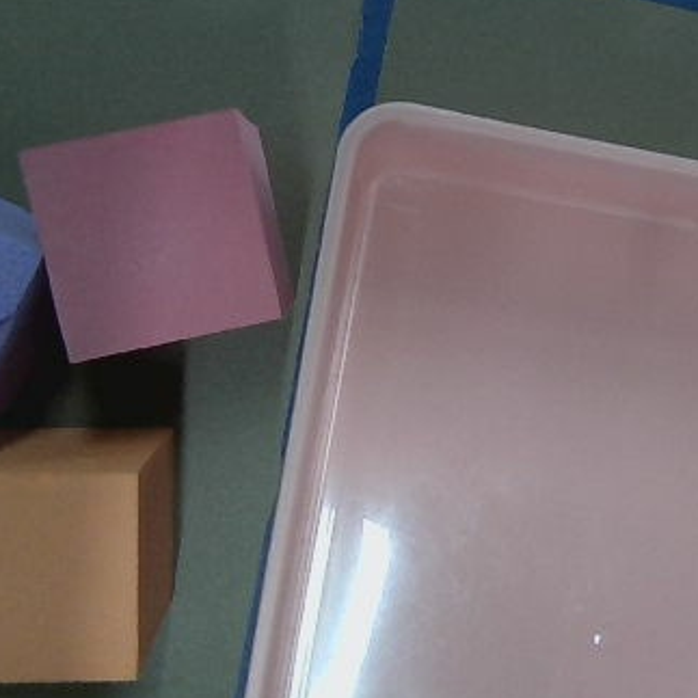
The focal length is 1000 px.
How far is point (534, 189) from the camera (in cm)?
33.5
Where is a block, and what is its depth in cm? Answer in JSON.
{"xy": [46, 526], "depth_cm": 28.2}
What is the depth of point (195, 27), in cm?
32.6
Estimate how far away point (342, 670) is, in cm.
35.5
